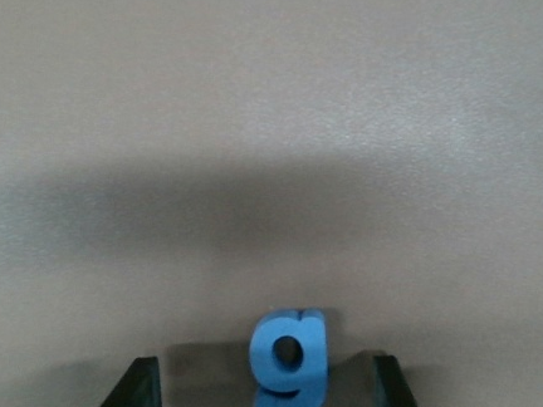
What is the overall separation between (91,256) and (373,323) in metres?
0.092

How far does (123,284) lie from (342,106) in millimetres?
89

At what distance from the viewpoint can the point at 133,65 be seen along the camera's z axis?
153 mm

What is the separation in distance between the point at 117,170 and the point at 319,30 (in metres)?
0.077

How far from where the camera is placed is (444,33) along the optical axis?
0.144m

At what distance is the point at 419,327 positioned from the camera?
0.150 meters

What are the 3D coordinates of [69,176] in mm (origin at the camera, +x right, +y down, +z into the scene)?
(-64, -9, 157)

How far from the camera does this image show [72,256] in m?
0.159

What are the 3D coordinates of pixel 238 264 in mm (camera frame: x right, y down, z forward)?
(-10, 19, 154)

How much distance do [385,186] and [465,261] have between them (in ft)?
0.112

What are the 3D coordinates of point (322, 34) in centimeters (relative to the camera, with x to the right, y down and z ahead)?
(1.6, -5.2, 14.8)

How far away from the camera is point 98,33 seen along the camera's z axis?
0.504ft

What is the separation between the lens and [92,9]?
153mm

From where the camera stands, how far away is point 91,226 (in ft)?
0.517

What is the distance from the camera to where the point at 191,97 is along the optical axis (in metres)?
0.152

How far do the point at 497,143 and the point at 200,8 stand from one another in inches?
3.95

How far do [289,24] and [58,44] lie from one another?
0.239 feet

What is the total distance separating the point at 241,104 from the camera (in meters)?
0.151
